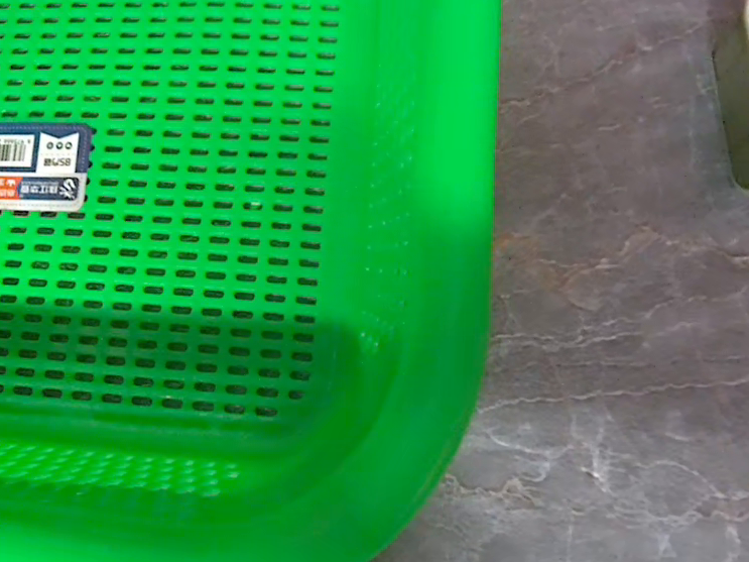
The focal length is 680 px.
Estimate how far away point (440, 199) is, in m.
0.158
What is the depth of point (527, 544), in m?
0.232
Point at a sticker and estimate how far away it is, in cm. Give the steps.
Pixel: (27, 162)
Opposite edges: (23, 210), (24, 123)
Size in the image = √((24 − 23)² + (210 − 123)²) = 87 px
Actual size ≈ 3.4 cm
Distance = focal length × actual size / size in the image = 680 × 3.4 / 87 = 26.6 cm
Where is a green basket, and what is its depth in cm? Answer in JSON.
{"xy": [142, 403], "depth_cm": 25.8}
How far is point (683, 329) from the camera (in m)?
0.238
